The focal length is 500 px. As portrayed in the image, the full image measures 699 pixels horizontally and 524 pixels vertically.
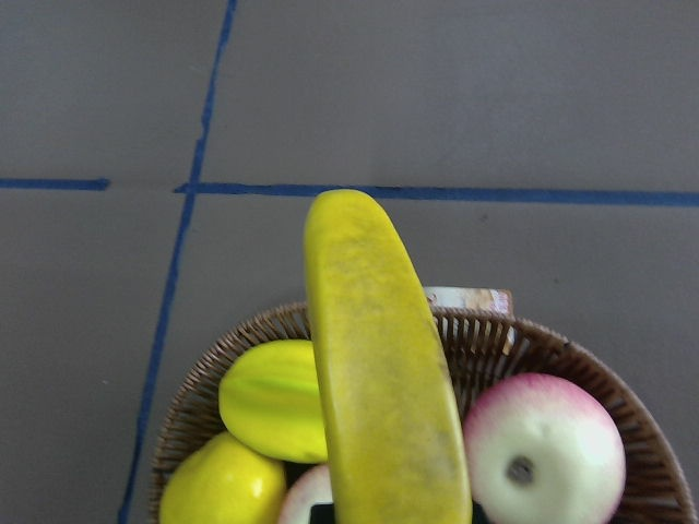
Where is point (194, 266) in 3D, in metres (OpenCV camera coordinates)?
(-0.128, 0.005, 0.414)

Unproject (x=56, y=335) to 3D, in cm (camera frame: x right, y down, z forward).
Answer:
(-25.2, 6.5, 43.2)

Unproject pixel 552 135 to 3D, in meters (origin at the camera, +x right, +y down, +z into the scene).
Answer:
(0.146, -0.091, 0.367)

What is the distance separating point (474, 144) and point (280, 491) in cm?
27.3

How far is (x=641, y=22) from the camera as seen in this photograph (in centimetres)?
37.2

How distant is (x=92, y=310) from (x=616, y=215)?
0.416 metres

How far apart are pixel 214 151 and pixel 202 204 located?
4.9 cm

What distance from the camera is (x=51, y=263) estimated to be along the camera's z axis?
0.453m

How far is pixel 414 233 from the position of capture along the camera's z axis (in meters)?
0.375

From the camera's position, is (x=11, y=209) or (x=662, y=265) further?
(x=11, y=209)

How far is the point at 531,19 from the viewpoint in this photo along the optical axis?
395 millimetres

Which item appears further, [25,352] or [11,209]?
[11,209]

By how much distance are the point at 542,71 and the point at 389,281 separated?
0.311m

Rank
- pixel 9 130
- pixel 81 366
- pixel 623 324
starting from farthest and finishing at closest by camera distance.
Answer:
pixel 9 130
pixel 81 366
pixel 623 324

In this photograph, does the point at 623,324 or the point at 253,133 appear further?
the point at 253,133

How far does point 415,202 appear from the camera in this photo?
381 millimetres

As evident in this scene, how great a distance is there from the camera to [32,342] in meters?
0.437

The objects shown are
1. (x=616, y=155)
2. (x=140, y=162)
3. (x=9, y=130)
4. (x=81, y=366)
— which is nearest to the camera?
(x=616, y=155)

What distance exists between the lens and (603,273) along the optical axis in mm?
335

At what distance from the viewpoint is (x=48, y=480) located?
0.399 m

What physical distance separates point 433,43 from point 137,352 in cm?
34.8

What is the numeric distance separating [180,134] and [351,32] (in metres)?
0.175

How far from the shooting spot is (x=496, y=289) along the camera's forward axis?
0.350m
